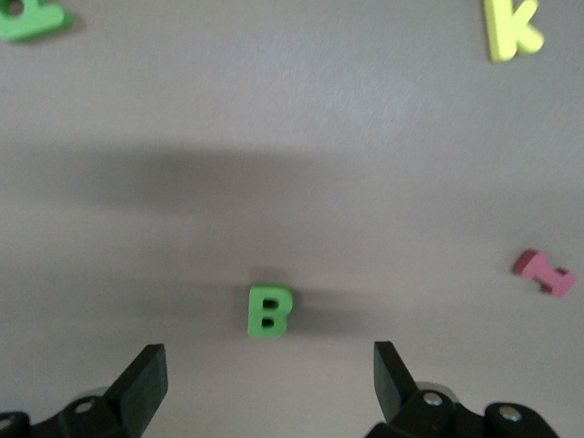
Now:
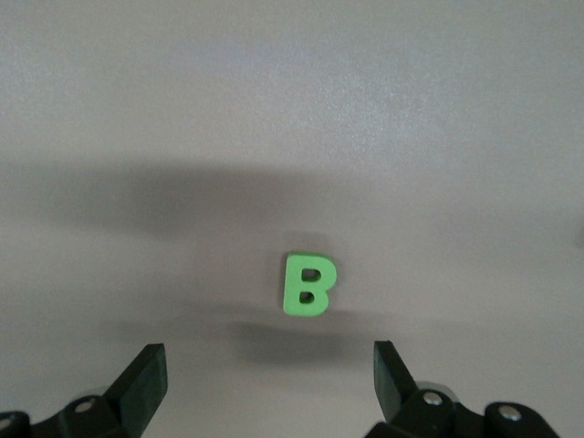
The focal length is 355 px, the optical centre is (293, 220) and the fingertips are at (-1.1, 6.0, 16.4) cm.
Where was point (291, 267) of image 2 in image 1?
[253, 298]
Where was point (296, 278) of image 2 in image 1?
[257, 308]
